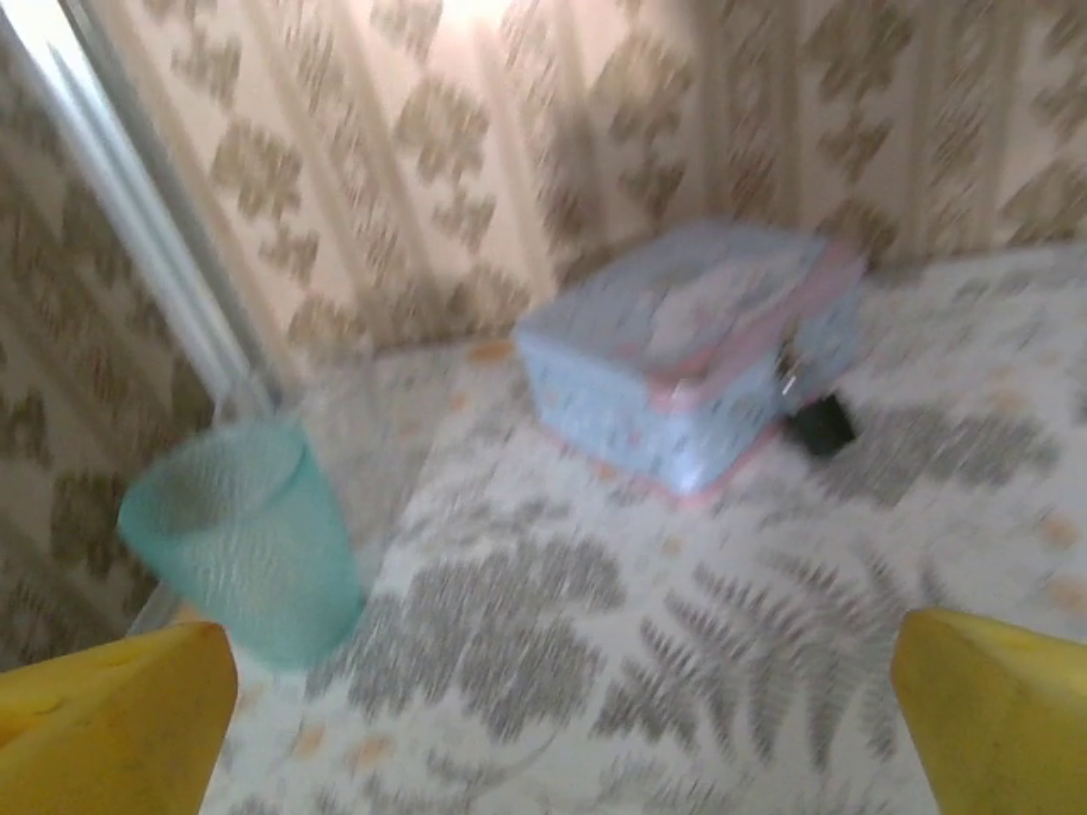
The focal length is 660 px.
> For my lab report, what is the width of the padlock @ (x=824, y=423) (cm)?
3 centimeters.
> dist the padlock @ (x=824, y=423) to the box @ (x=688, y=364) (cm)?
9 centimeters.
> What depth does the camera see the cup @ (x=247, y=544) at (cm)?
25 centimeters.
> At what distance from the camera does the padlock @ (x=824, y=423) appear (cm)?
34 centimeters.
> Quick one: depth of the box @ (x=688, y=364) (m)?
0.31 meters.
